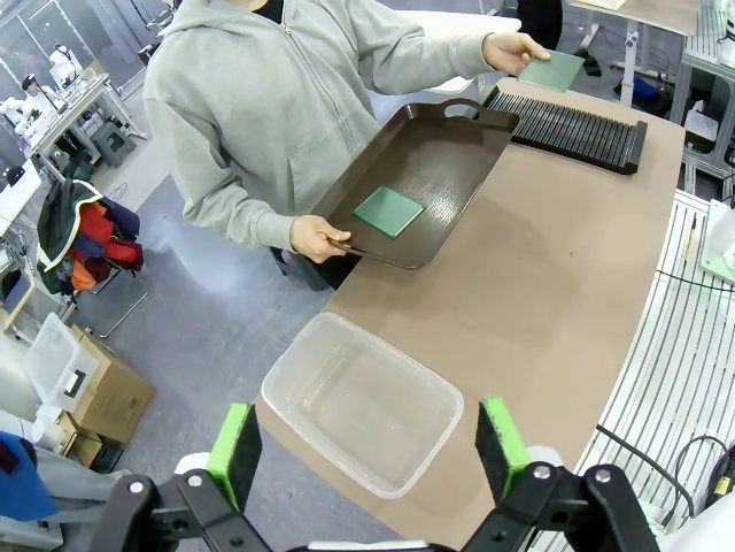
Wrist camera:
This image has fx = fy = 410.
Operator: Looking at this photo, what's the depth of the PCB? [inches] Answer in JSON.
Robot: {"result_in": 29.9}
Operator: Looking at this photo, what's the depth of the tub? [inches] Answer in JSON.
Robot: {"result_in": 30.0}
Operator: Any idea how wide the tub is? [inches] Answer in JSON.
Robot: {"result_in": 8.5}
